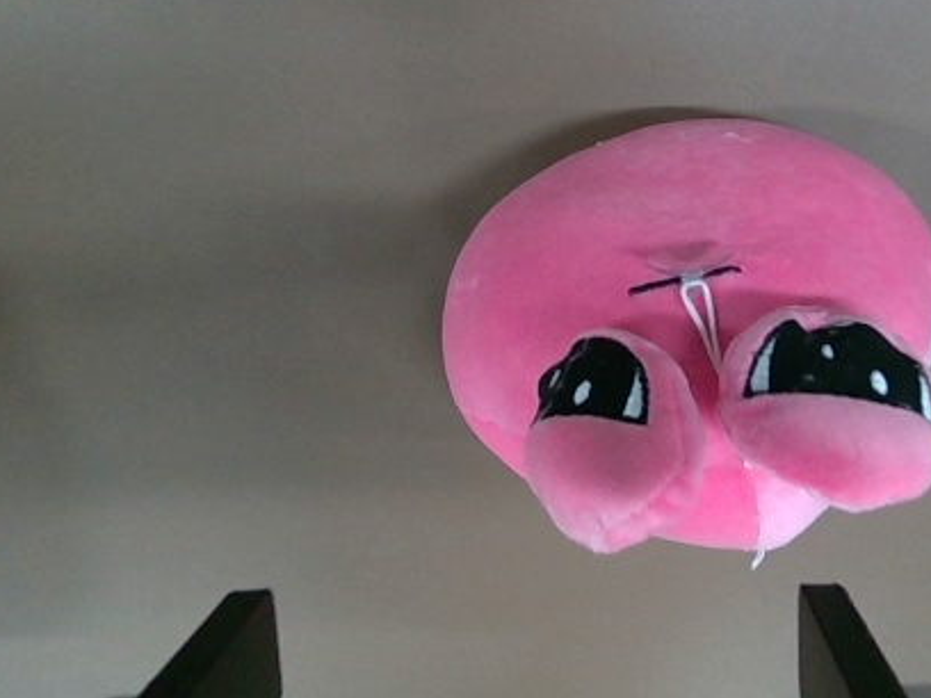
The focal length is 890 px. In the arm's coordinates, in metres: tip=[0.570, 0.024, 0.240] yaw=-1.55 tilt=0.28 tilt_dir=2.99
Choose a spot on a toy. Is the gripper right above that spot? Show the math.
Toy: at (692, 325)
Where the gripper would land: (567, 405)
Error right in the picture ≈ 0.034 m
Error up in the picture ≈ 0.007 m
Picture right, in the arm's axes = (cos(yaw), sin(yaw)) = (cos(-1.55), sin(-1.55)) = (0.021, -1.000)
Picture up, in the arm's axes = (-sin(yaw), cos(yaw)) = (1.000, 0.021)
Move = error right × picture right + error up × picture up = 0.034 × (0.021, -1.000) + 0.007 × (1.000, 0.021) = (0.008, -0.034) m
Goal = tip + move = (0.570, 0.024) + (0.008, -0.034) = (0.578, -0.010) m
Distance to move = √(0.008² + (-0.034)²) = 0.035 m
Lined up (within 0.02 m)? 0.035 ≥ 0.02, so no
